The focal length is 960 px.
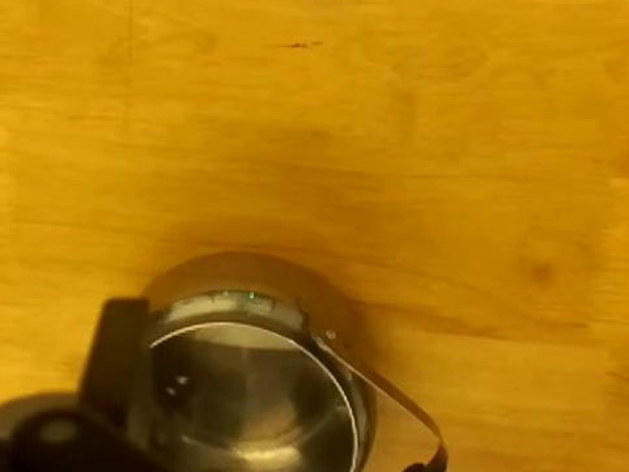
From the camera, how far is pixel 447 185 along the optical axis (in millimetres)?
401

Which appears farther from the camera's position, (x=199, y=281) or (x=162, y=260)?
(x=162, y=260)

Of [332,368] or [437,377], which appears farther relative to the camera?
[437,377]

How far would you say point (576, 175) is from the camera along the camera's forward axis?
399 millimetres

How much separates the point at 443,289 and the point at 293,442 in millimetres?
92

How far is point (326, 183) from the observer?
402 millimetres

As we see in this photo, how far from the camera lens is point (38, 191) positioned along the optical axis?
1.334 ft

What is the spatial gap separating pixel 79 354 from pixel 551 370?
0.685 feet

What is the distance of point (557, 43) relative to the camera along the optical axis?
38.4 centimetres

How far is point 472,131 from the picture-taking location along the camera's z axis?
15.53 inches

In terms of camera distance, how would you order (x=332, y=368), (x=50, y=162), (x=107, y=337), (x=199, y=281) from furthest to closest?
(x=50, y=162)
(x=199, y=281)
(x=332, y=368)
(x=107, y=337)

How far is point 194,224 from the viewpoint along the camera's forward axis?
40.9 cm

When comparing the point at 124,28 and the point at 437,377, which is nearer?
the point at 124,28

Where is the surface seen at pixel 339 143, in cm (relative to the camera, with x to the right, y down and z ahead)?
(1.0, -3.8, 39.7)

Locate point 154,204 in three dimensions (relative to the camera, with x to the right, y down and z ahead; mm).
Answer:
(-69, -13, 407)

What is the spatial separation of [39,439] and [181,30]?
0.973 ft

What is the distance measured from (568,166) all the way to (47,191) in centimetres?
21.8

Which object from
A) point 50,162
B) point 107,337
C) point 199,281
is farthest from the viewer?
point 50,162

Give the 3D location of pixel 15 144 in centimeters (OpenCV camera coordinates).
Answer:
(-12.8, -3.9, 40.1)

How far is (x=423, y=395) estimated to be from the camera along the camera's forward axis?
0.430 meters

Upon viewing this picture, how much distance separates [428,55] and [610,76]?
0.071m

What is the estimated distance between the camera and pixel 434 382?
1.403 ft
